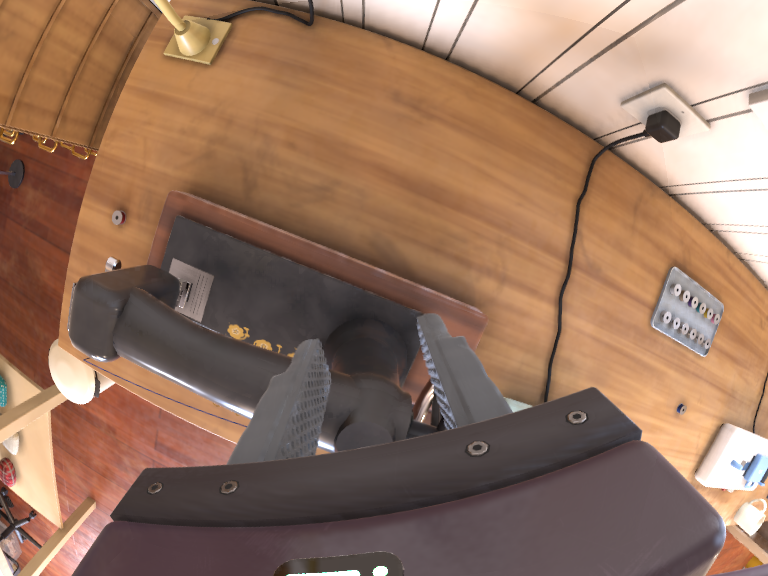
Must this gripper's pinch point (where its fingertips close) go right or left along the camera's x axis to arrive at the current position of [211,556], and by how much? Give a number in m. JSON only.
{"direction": "left", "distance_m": 0.023}

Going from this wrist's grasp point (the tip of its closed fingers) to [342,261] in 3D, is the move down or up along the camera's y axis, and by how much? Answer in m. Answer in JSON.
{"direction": "up", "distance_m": 0.061}

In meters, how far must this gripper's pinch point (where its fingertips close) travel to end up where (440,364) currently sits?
0.06

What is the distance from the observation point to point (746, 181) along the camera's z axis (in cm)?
30.8

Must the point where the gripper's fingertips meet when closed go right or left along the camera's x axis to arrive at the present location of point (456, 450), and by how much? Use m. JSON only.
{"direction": "right", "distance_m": 0.019}

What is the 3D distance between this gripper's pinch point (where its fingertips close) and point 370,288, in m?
0.24

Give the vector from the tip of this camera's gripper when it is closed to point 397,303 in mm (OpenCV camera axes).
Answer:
(21, -13, 235)

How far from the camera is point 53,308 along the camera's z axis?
4.149 feet

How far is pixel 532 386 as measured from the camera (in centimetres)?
50.8

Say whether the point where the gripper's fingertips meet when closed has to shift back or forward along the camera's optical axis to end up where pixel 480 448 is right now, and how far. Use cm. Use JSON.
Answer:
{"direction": "back", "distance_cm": 12.1}

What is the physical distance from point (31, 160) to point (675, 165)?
91.23 inches

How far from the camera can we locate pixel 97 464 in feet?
4.57

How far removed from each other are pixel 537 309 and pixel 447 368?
0.42 m

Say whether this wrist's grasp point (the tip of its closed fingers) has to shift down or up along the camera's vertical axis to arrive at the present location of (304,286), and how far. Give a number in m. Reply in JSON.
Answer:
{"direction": "up", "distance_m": 0.032}

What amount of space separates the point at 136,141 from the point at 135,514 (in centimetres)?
54.7

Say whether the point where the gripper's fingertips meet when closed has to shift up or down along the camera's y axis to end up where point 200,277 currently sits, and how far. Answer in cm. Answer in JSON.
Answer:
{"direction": "up", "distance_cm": 4.3}

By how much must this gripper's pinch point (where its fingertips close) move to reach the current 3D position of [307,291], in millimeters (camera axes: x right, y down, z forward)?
(-80, -27, 226)

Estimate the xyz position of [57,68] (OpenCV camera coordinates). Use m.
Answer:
(-0.509, -0.342, 0.343)

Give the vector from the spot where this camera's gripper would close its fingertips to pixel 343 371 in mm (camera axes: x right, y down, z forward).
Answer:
(-30, 42, 132)

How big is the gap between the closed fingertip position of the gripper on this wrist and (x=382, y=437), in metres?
0.09
